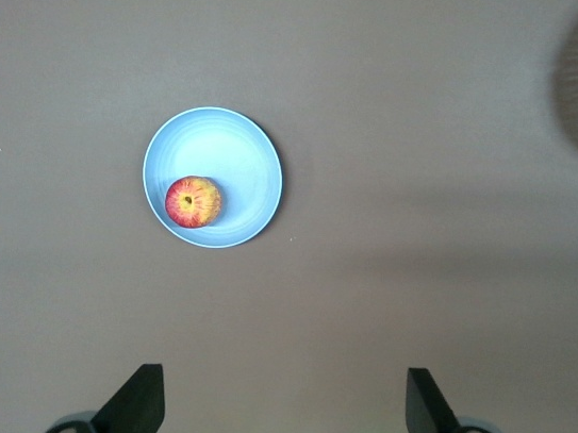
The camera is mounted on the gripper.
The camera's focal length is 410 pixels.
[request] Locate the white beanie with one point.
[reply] I don't see the white beanie anywhere in the frame.
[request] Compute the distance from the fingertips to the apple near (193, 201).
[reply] 431 millimetres
